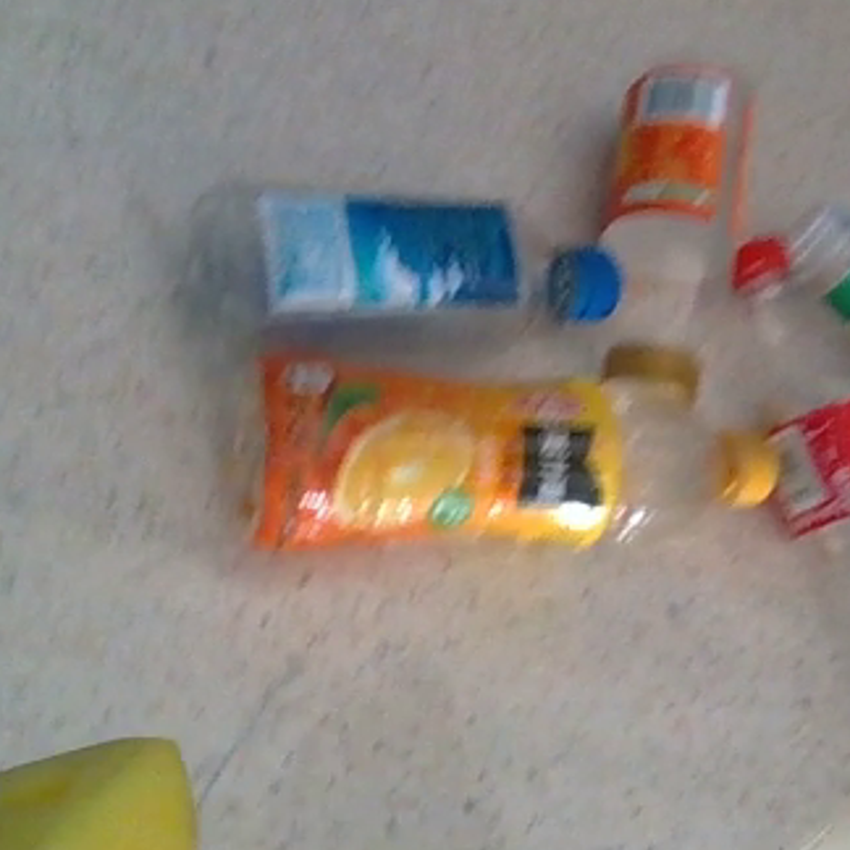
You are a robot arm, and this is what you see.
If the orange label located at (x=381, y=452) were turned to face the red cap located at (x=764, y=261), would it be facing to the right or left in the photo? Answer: Right
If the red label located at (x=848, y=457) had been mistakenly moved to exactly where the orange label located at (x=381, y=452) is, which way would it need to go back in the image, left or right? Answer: Right
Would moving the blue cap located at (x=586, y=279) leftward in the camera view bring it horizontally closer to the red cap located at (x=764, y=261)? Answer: No
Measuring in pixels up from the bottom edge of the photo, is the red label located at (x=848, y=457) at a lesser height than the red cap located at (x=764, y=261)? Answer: Yes
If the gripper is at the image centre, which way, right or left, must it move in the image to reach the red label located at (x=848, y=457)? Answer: Right
